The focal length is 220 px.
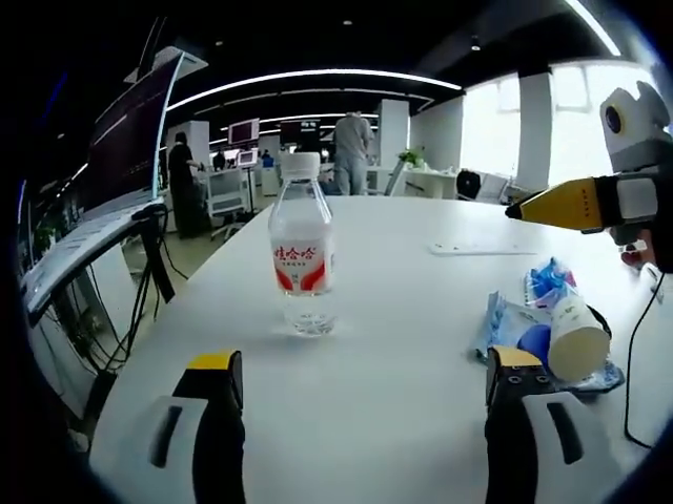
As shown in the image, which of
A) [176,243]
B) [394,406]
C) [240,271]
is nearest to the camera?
[394,406]

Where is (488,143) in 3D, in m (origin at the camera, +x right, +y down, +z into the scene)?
(2.305, -2.021, 3.048)

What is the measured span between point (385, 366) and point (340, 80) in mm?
5342

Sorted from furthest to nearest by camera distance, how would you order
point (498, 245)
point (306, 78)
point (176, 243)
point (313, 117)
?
point (313, 117)
point (306, 78)
point (176, 243)
point (498, 245)

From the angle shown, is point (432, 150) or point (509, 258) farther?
point (432, 150)

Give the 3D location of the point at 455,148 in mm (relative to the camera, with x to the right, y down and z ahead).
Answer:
(2114, -2358, 4052)

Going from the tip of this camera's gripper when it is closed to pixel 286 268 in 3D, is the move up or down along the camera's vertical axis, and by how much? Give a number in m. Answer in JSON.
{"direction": "up", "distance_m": 0.042}

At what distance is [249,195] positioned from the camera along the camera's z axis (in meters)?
2.93

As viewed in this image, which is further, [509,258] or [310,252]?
[509,258]

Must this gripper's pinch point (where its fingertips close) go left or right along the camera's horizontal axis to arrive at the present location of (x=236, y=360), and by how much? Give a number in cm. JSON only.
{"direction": "left", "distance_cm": 5.9}

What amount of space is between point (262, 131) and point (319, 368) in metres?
6.22

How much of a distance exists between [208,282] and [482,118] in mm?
4552

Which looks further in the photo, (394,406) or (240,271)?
(240,271)

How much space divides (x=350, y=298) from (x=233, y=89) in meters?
5.43

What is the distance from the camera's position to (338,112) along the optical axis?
501.8 centimetres

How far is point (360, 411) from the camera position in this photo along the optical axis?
146 millimetres

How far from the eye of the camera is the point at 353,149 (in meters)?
2.37

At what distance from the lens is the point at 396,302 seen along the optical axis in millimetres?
277

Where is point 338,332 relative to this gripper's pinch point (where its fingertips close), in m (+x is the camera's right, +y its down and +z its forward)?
(-0.019, 0.030, 0.105)

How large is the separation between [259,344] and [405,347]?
152mm

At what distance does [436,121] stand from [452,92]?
3.442 feet

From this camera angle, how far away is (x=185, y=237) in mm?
2648

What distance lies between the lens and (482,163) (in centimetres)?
334.6

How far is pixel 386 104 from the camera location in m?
4.54

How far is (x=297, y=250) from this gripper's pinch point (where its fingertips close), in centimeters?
8.4

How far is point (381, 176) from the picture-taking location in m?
3.17

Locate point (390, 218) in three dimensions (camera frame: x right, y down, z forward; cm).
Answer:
(9.3, -11.0, 62.1)
